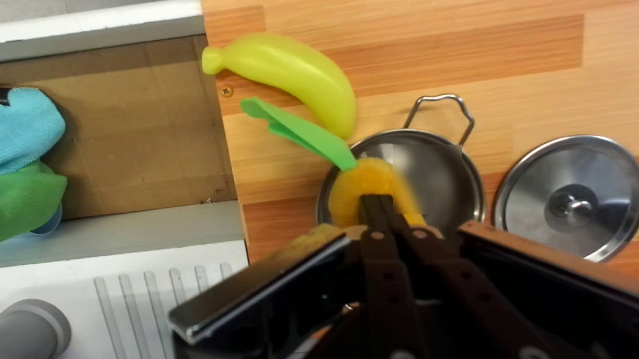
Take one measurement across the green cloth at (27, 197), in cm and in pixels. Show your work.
Real span ≈ 4.7 cm
Edge pixels: (17, 171), (39, 225)
Span in pixels = √((39 − 17)² + (225 − 171)²) = 58 px
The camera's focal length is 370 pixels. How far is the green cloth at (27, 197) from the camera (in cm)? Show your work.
Depth = focal length × real span / span in pixels = 370 × 4.7 / 58 = 30.0 cm
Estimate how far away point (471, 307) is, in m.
0.080
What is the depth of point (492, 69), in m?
0.232
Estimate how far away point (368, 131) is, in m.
0.243
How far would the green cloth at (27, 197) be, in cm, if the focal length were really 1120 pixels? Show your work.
Depth = focal length × real span / span in pixels = 1120 × 4.7 / 58 = 90.8 cm
